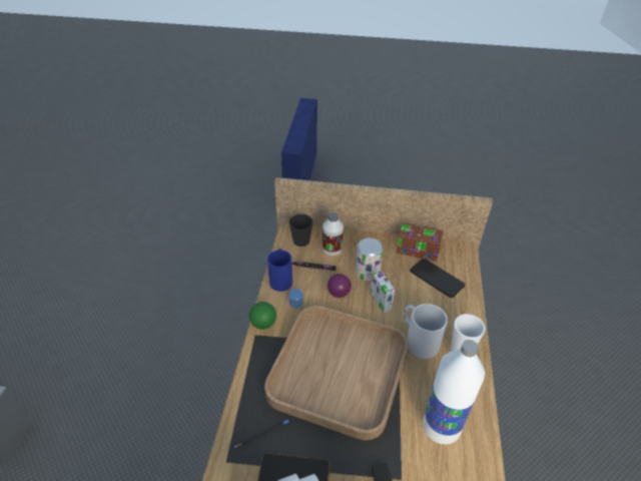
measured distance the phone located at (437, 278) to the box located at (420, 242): 0.12 metres
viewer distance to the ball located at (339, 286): 1.41 metres
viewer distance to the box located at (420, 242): 1.53 metres
